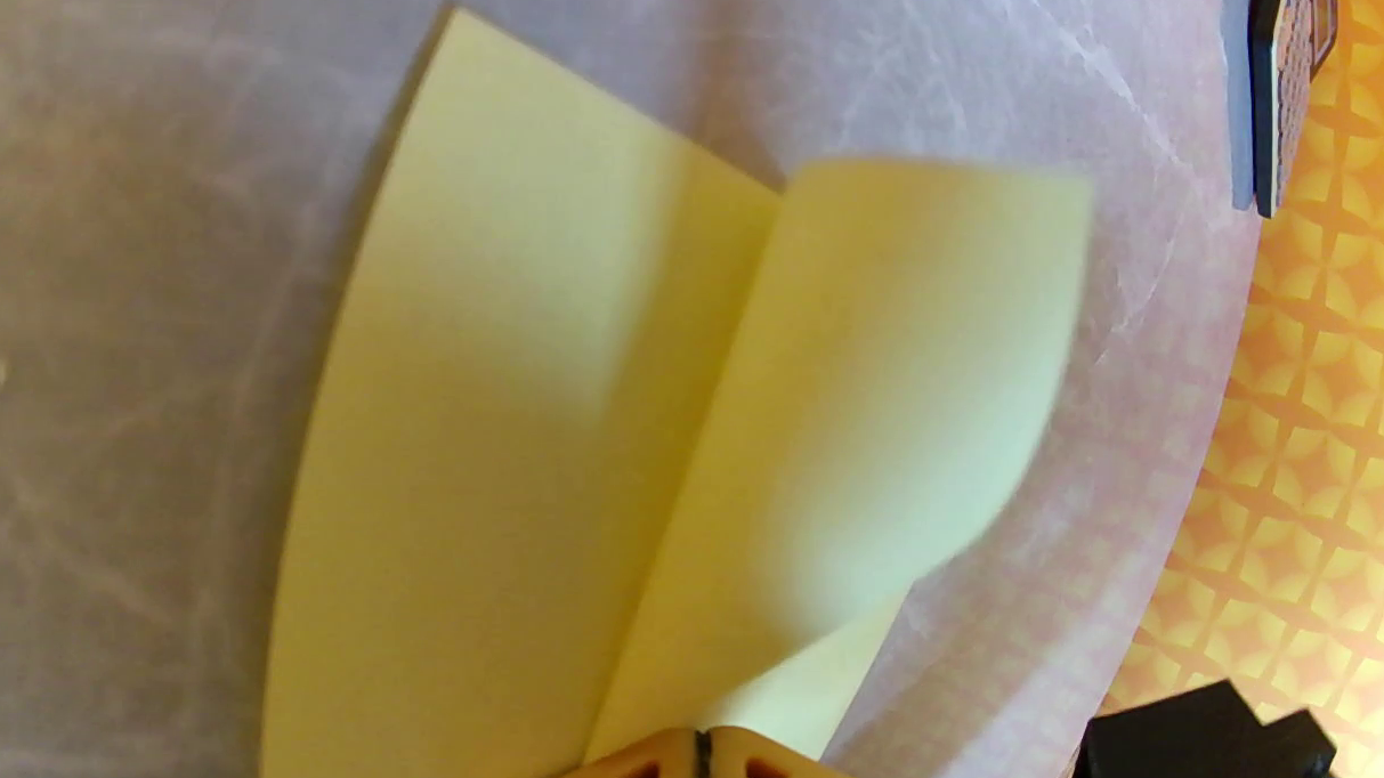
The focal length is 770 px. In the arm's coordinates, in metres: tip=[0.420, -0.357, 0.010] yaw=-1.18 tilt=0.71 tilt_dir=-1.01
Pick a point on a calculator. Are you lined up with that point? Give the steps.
Calculator: pixel (1275, 45)
Where the gripper would land if it went straight down: (635, 719)
Error right in the image ≈ 0.332 m
Error up in the image ≈ 0.135 m
Image right, in the arm's axes = (cos(yaw), sin(yaw)) = (cos(-1.18), sin(-1.18)) = (0.381, -0.925)
Image up, in the arm's axes = (-sin(yaw), cos(yaw)) = (0.925, 0.381)
Move = error right × image right + error up × image up = 0.332 × (0.381, -0.925) + 0.135 × (0.925, 0.381) = (0.251, -0.256) m
Target = tip + move = (0.420, -0.357) + (0.251, -0.256) = (0.671, -0.613) m
Length of the move = √(0.251² + (-0.256)²) = 0.359 m
Lined up (within 0.02 m)? 0.359 ≥ 0.02, so no
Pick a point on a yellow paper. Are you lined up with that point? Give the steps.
Yellow paper: pixel (544, 300)
Where the gripper would land if it went straight down: (635, 719)
Error right in the image ≈ -0.013 m
Error up in the image ≈ 0.060 m
Image right, in the arm's axes = (cos(yaw), sin(yaw)) = (cos(-1.18), sin(-1.18)) = (0.381, -0.925)
Image up, in the arm's axes = (-sin(yaw), cos(yaw)) = (0.925, 0.381)
Move = error right × image right + error up × image up = -0.013 × (0.381, -0.925) + 0.060 × (0.925, 0.381) = (0.051, 0.035) m
Target = tip + move = (0.420, -0.357) + (0.051, 0.035) = (0.471, -0.322) m
Length of the move = √(0.051² + 0.035²) = 0.062 m
Lined up (within 0.02 m)? 0.062 ≥ 0.02, so no
